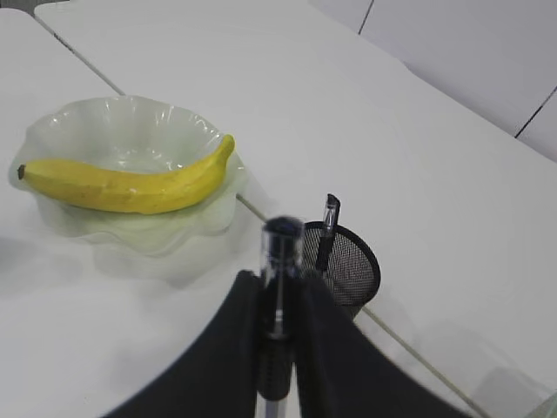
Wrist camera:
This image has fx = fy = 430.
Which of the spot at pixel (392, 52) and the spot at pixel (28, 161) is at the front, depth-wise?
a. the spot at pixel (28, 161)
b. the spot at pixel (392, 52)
a. the spot at pixel (28, 161)
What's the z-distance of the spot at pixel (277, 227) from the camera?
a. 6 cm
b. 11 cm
b. 11 cm
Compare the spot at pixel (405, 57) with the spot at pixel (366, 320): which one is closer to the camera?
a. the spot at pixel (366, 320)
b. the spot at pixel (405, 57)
a. the spot at pixel (366, 320)
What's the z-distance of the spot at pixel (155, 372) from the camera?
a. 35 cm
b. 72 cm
a. 35 cm
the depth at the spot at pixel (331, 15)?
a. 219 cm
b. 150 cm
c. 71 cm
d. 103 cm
d. 103 cm
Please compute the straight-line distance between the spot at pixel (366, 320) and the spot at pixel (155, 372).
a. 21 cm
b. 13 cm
a. 21 cm
